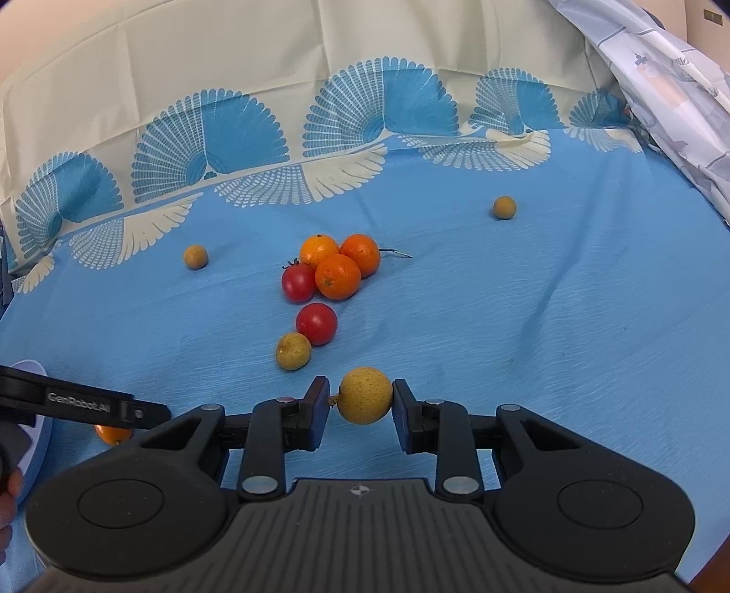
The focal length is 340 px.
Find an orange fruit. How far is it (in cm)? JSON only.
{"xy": [338, 277], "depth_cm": 26.9}
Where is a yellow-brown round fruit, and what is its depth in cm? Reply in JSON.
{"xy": [366, 390], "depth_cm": 12.9}
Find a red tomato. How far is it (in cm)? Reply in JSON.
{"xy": [315, 319], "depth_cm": 24.1}
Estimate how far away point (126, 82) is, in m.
0.353
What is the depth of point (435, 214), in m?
0.352
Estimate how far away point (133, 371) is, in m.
0.248
